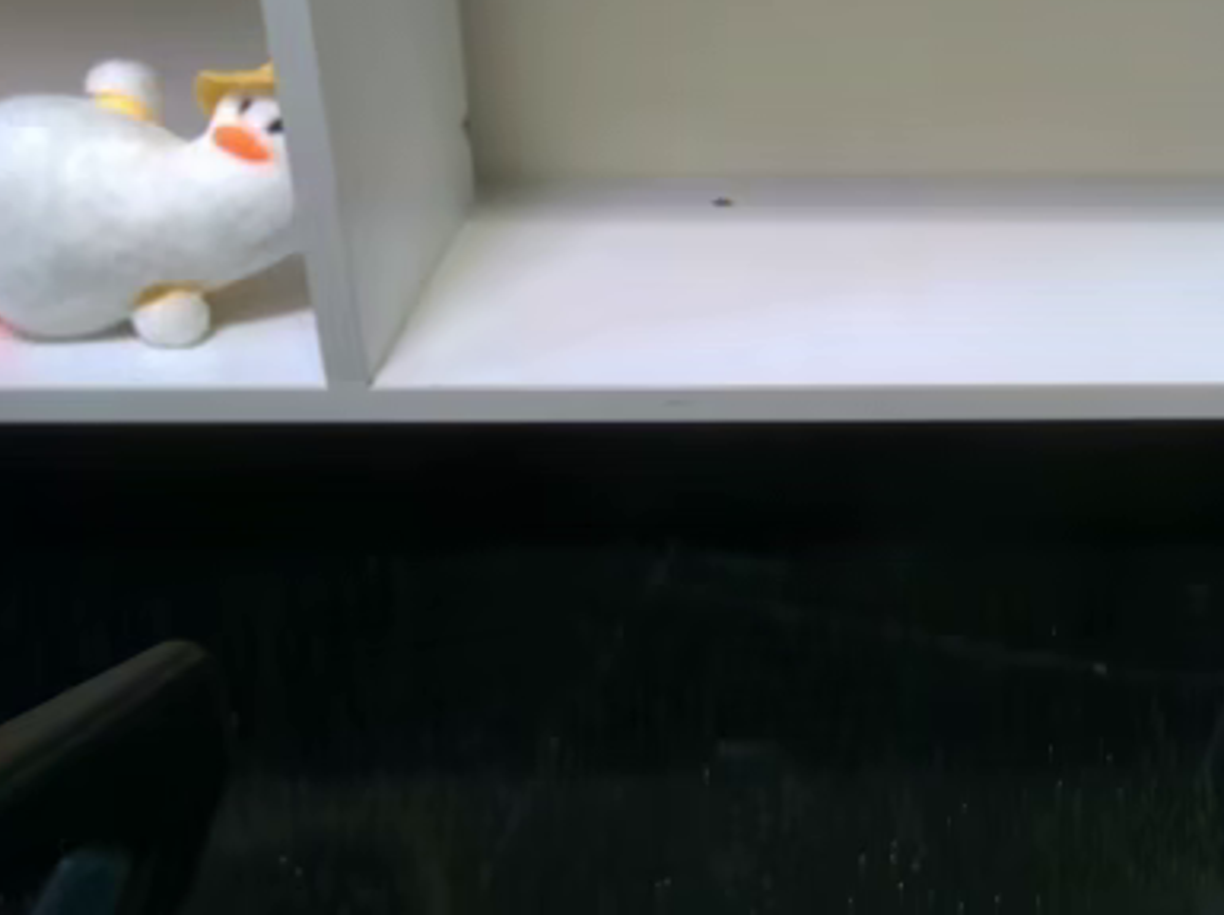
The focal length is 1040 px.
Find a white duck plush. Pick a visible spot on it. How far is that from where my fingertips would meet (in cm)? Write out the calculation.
Where the fingertips would meet: pixel (722, 672), depth ≈ 9.9 cm
White duck plush: pixel (112, 217), depth ≈ 31.4 cm
Ahead = object depth - fingertip depth = 31.4 - 9.9 = 21.5 cm
Right of the fingertips ≈ -18.4 cm
Down from the fingertips ≈ -7.2 cm
Distance = √(ahead² + right² + down²) = √(21.5² + (-18.4)² + (-7.2)²) = 29.2 cm
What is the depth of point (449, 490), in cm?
42.2
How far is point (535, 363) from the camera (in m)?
0.328
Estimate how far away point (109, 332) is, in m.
0.339
